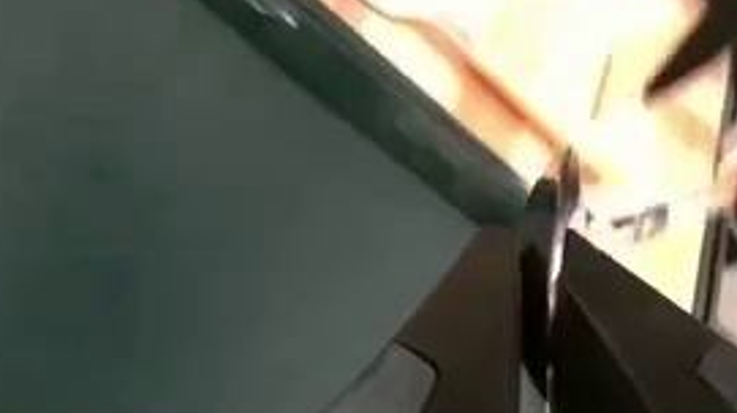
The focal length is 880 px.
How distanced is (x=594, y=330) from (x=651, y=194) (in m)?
0.382

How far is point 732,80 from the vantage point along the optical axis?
0.515 m

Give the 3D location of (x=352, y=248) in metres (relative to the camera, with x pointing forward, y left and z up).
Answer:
(0.321, 0.005, -0.014)

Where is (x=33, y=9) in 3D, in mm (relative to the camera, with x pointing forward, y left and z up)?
(265, 98, 59)

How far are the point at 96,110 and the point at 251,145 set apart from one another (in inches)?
2.09

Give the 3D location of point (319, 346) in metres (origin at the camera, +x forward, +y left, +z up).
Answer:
(0.305, 0.016, -0.046)

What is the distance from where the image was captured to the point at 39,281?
0.254 m

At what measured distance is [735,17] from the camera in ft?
0.621

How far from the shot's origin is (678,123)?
1.534ft

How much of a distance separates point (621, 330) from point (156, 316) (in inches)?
8.49

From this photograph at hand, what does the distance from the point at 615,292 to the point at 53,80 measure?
0.220 metres

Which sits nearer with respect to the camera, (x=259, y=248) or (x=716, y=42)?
(x=716, y=42)

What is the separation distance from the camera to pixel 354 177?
0.327 meters

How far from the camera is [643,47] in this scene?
1.516ft

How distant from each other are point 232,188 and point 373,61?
0.223 ft

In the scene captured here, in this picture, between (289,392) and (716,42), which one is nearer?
(716,42)

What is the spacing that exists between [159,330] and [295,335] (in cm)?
4.8

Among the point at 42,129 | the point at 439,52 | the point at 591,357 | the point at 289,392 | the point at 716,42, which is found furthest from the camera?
the point at 439,52

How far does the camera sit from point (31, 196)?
10.10 inches

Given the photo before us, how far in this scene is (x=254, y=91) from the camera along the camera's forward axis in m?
0.306

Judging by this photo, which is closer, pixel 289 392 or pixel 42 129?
pixel 42 129

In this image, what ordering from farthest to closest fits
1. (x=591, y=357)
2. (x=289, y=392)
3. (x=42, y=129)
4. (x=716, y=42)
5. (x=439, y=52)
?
(x=439, y=52) > (x=289, y=392) > (x=42, y=129) > (x=716, y=42) > (x=591, y=357)

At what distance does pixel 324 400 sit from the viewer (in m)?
0.304
